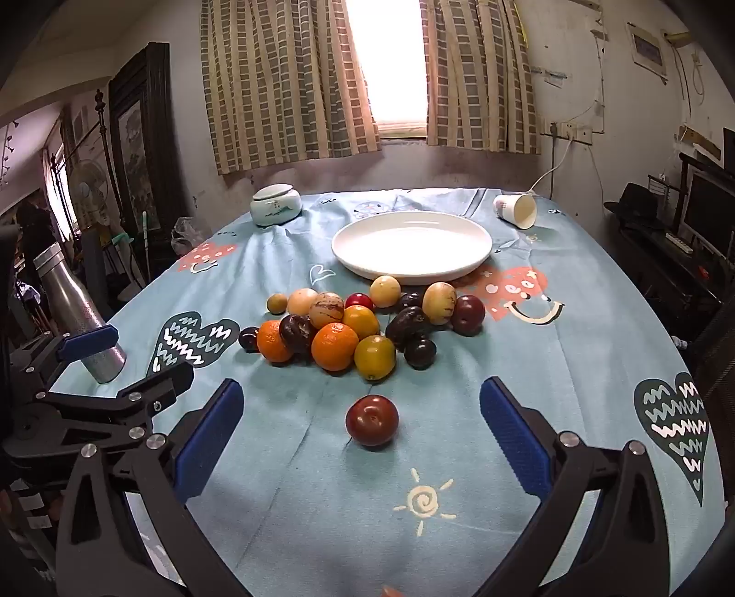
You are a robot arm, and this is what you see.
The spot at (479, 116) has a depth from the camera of 810 mm.
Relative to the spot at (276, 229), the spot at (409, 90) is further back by 323 mm.
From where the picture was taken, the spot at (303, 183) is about 1299 mm away.
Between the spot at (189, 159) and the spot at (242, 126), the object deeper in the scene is the spot at (189, 159).
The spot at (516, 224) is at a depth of 497 mm.
